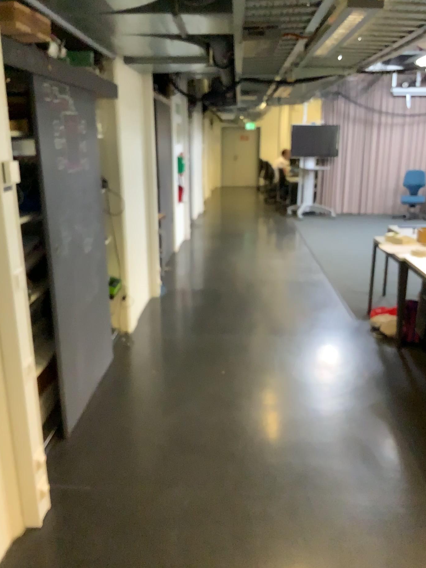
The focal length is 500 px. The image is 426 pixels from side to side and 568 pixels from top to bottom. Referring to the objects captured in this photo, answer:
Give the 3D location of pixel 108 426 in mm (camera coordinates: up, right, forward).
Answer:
(-824, -603, 2872)

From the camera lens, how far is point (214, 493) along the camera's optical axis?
2.34 meters

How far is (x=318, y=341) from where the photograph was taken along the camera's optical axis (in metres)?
4.08

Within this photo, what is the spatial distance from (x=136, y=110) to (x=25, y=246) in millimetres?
1831

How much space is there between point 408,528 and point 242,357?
1.84 m

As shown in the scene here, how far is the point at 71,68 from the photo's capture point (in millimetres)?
2652

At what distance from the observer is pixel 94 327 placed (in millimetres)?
3257

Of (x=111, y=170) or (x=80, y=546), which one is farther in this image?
(x=111, y=170)

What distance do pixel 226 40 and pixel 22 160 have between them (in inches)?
56.4

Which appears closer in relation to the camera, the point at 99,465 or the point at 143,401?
the point at 99,465

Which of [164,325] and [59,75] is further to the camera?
[164,325]

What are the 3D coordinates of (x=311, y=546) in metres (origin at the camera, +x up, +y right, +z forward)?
(-1.07, 0.40, 2.03)

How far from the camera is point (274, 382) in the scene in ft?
11.2

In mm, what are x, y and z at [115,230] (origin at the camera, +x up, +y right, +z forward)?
(439, -798, 4047)

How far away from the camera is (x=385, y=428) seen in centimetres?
285

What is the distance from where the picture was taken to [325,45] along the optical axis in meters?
2.65

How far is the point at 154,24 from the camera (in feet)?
8.32

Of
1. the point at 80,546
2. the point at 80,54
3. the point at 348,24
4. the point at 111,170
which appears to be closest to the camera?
the point at 80,546

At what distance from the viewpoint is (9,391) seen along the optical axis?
6.45ft

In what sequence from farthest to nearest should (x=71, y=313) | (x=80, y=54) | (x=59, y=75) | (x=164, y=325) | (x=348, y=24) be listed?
(x=164, y=325)
(x=80, y=54)
(x=71, y=313)
(x=59, y=75)
(x=348, y=24)

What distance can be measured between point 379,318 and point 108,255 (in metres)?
2.25

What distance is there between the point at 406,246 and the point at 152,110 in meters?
2.64

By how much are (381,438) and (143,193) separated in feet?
9.30
